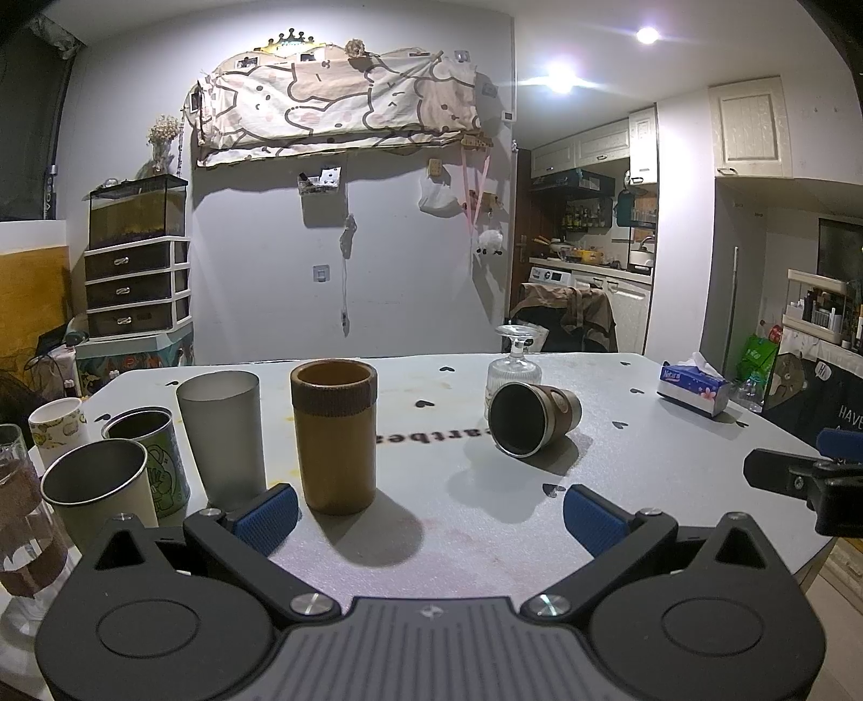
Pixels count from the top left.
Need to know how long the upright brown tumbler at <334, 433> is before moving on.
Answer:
~13.9 cm
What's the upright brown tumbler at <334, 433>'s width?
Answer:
~6.8 cm
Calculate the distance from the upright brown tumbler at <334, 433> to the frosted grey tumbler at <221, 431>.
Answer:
~9.7 cm
